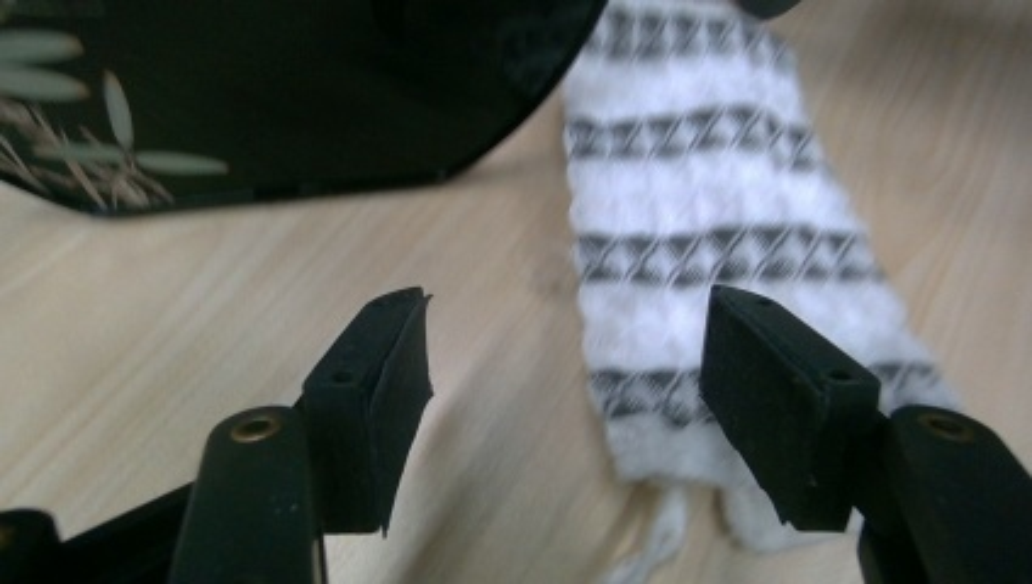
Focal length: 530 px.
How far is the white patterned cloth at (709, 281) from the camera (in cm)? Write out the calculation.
Physical span ≈ 8.8 cm
Opposite edges: (581, 295), (876, 263)
Apparent span = √((876 - 581)² + (295 - 263)²) = 297 px
Depth = focal length × physical span / apparent span = 530 × 8.8 / 297 = 15.7 cm
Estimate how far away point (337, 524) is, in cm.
6.9
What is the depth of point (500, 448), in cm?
12.7
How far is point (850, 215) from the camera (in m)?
0.161
